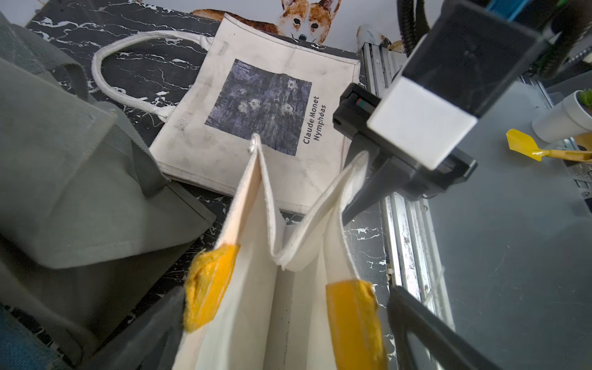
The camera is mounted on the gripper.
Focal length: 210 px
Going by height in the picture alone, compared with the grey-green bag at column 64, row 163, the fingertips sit lower.
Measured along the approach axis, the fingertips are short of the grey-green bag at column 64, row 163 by 1.7 in.
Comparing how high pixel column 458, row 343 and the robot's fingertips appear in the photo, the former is lower.
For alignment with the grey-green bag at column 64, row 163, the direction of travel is left.
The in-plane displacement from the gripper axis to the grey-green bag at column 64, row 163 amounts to 4.9 in to the left and 1.8 in up.
